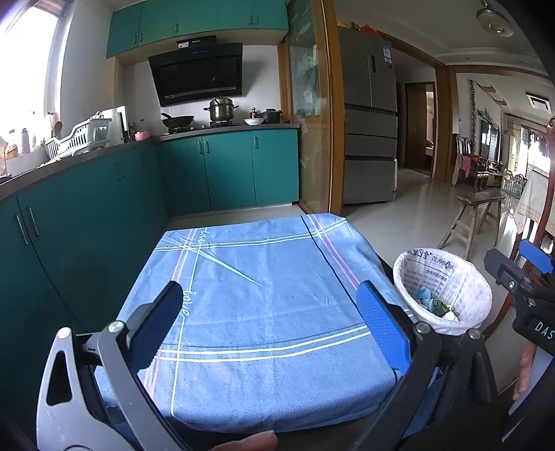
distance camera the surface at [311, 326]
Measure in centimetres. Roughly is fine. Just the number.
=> 29
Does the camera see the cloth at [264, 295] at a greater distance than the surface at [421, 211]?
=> no
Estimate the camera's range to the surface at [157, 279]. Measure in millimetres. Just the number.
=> 401
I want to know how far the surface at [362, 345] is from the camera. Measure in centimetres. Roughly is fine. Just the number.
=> 25
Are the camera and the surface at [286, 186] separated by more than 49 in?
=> yes
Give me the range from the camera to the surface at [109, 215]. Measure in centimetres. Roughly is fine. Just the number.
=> 84
